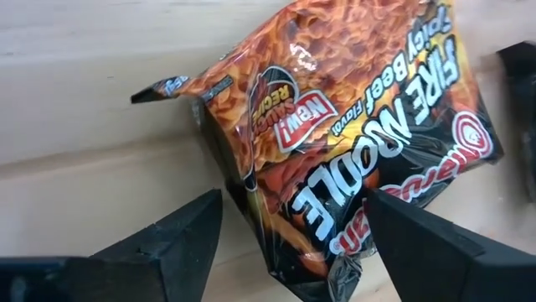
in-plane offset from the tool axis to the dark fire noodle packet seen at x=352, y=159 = Right 2 cm; up 2 cm.
